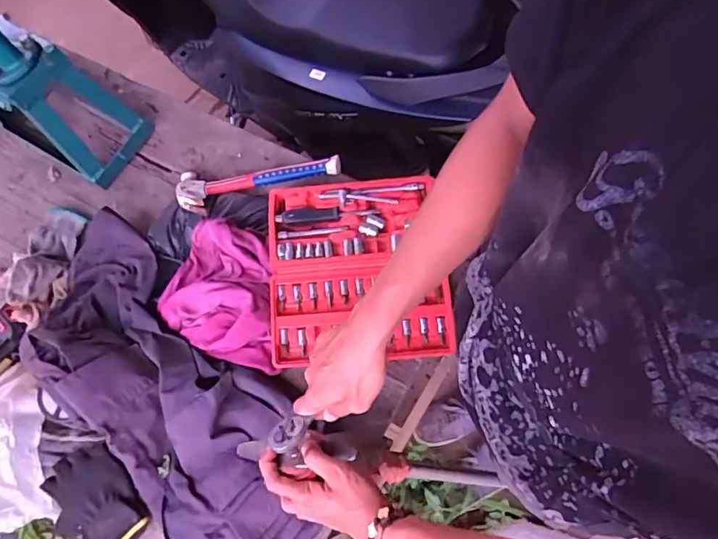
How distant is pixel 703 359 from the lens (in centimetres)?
22.0

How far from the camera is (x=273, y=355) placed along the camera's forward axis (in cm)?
67.8

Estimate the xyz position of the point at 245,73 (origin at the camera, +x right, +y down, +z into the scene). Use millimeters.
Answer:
(-262, -452, 1212)

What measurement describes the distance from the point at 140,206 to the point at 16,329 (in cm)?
25.0

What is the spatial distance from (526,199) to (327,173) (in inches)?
17.83

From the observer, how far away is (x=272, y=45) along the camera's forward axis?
1045mm

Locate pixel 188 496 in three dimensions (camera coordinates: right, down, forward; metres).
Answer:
(-0.214, 0.284, 0.647)

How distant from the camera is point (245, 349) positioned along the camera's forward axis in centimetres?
69.1

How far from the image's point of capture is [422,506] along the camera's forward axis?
118.9 cm

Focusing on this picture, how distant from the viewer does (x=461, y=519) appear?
4.022 feet

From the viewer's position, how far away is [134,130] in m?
0.863

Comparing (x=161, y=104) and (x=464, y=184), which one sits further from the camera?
(x=161, y=104)

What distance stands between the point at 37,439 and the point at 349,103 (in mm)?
716

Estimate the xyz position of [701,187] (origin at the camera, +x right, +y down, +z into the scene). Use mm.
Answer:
(137, -33, 207)

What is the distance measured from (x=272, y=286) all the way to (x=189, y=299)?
0.362 ft

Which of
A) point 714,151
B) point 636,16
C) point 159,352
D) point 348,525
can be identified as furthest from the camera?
point 159,352

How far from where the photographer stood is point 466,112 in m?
0.835

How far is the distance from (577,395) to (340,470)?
0.269 meters

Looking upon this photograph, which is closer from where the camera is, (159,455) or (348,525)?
(348,525)

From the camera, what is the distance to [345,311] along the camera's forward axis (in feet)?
2.272

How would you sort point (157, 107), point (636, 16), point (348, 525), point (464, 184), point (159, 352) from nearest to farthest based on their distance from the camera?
point (636, 16) < point (464, 184) < point (348, 525) < point (159, 352) < point (157, 107)

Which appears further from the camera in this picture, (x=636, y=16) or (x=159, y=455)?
(x=159, y=455)

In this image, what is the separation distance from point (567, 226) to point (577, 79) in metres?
0.081
